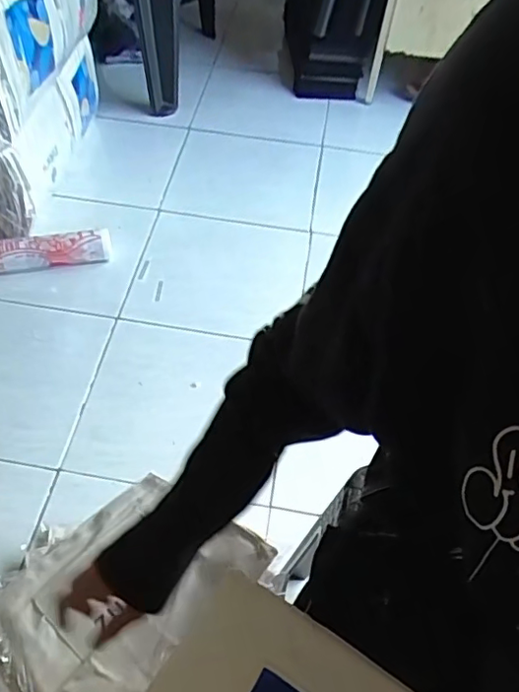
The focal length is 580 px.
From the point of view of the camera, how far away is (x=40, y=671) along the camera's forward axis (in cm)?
56.9

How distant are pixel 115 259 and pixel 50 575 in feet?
2.966

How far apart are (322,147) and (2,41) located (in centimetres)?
89.1

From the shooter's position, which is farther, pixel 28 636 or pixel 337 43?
pixel 337 43

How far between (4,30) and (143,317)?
23.70 inches

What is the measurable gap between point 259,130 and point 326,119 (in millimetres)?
200

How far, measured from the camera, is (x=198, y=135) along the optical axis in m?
1.809

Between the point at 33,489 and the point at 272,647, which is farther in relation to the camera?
the point at 33,489

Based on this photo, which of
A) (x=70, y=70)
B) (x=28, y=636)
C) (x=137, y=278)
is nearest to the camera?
(x=28, y=636)

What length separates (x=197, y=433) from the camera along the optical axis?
1129mm

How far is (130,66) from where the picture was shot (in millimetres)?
2153

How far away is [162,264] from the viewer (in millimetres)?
1419

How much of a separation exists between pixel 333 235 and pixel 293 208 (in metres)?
0.128

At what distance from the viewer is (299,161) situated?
5.715 feet

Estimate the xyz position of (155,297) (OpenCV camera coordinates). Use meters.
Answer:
(-0.246, -0.103, 1.371)

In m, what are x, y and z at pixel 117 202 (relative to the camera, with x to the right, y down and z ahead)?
(-0.380, -0.363, 1.599)

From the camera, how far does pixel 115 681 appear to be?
0.546m

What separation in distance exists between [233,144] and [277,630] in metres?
1.635

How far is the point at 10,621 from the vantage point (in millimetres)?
615

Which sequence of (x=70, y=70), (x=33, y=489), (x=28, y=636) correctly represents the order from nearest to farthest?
1. (x=28, y=636)
2. (x=33, y=489)
3. (x=70, y=70)

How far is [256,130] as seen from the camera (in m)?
1.862

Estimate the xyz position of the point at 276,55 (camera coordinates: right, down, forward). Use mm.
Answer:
(46, -989, 2264)

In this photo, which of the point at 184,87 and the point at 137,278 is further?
the point at 184,87
